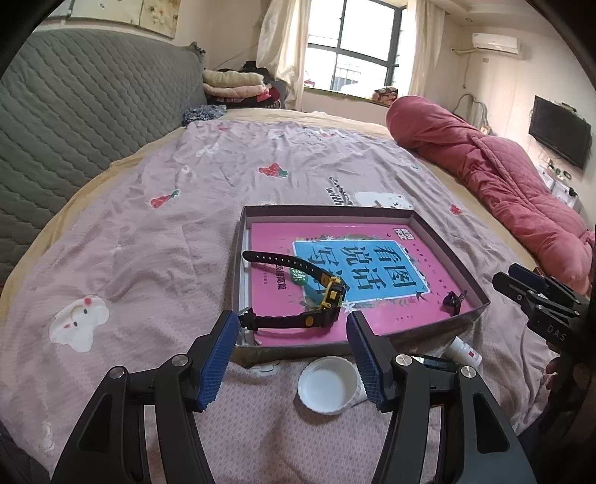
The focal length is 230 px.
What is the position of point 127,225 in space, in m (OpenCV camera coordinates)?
(-0.268, -0.048, 0.297)

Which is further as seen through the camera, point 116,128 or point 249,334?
point 116,128

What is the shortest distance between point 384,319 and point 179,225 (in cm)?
30.9

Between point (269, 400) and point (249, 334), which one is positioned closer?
point (269, 400)

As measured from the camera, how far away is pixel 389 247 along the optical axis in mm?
331

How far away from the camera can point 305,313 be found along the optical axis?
0.194m

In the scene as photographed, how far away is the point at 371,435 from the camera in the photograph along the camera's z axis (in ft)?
0.466

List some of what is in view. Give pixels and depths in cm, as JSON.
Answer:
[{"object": "pink book", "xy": [373, 268], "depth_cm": 28.9}, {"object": "shallow box", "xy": [238, 238], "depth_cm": 27.3}, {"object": "bed", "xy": [149, 238], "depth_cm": 27.7}]

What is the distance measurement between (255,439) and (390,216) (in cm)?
37.8

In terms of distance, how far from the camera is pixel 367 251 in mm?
316

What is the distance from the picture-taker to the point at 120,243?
0.265 metres

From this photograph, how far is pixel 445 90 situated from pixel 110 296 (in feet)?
12.710

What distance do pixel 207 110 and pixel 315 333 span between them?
1430 millimetres

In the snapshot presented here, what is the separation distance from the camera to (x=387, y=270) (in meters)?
0.289

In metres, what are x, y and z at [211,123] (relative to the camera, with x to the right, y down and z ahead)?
(-0.357, -0.569, 0.828)

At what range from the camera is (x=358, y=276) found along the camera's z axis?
0.908 ft

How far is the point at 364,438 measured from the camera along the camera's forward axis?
0.460 feet
